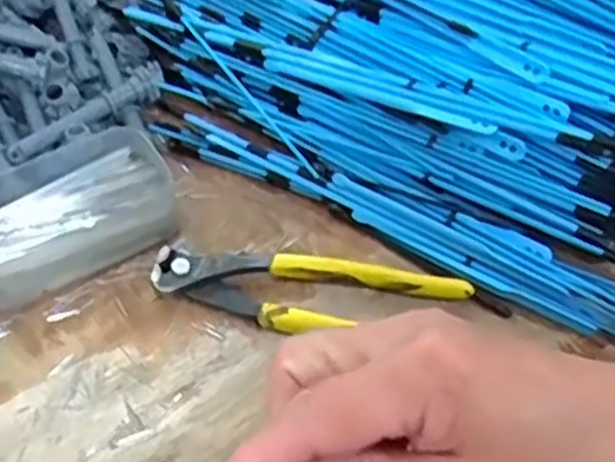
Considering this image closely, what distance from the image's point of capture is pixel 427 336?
0.698 feet

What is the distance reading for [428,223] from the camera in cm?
44.0

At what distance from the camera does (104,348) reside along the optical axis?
0.408 meters

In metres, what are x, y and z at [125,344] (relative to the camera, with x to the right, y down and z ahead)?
(-0.094, 0.059, 0.408)

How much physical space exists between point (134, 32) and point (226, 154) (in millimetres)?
116

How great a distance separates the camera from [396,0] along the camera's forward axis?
492 mm

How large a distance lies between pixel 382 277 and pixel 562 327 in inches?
3.78

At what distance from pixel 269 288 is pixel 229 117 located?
5.29 inches

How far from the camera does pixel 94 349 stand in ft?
1.339

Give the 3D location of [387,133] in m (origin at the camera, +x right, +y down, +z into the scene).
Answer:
(0.045, -0.055, 0.461)

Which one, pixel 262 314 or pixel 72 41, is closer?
pixel 262 314

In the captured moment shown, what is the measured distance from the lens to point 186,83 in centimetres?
52.4

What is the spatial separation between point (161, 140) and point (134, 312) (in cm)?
12.8

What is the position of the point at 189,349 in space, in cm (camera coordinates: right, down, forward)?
(-6.1, 6.1, 40.6)

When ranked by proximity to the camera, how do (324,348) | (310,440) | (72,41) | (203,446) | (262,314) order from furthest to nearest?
(72,41) → (262,314) → (203,446) → (324,348) → (310,440)

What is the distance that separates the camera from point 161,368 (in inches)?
15.72

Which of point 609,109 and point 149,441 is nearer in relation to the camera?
point 149,441

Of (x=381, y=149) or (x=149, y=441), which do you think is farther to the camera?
(x=381, y=149)

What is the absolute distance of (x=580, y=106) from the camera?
0.439 meters

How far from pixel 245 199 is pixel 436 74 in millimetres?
131

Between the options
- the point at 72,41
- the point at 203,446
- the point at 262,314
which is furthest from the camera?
the point at 72,41

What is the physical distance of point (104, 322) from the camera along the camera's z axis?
0.418 m

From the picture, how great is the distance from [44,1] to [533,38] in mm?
306
